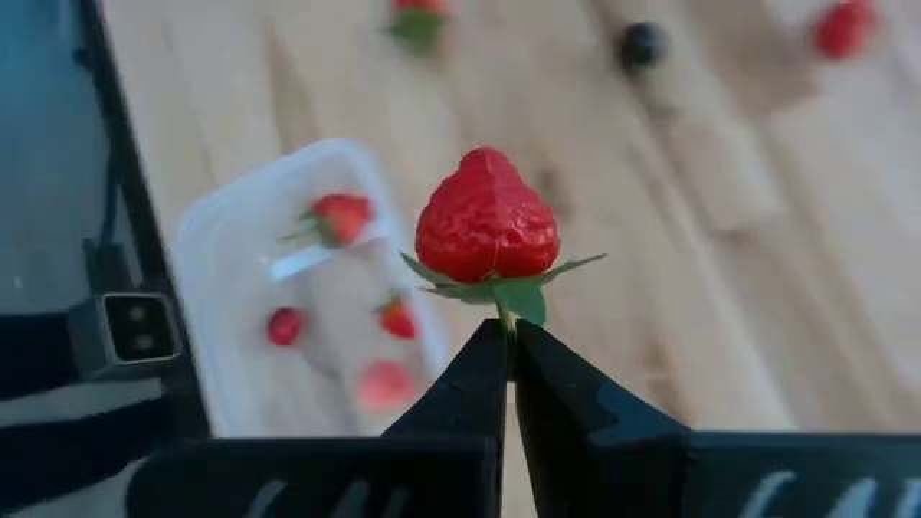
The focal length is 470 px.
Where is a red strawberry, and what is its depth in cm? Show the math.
Position in the image: (395, 315)
Edge pixels: (397, 297), (397, 337)
Apparent size = 337 - 297 = 40 px
Actual size ~ 2.4 cm
Distance = focal length * actual size / apparent size = 470 * 2.4 / 40 = 28.2 cm
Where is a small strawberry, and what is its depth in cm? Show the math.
Position in the image: (420, 22)
Edge pixels: (392, 27), (442, 27)
Apparent size = 442 - 392 = 50 px
Actual size ~ 3.1 cm
Distance = focal length * actual size / apparent size = 470 * 3.1 / 50 = 29.1 cm
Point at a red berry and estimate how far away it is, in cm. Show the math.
Position in the image: (285, 321)
Edge pixels: (285, 308), (285, 346)
Apparent size = 346 - 308 = 38 px
Actual size ~ 2.2 cm
Distance = focal length * actual size / apparent size = 470 * 2.2 / 38 = 27.2 cm
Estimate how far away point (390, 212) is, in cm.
29.1
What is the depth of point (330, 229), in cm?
27.0
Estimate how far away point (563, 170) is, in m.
0.273
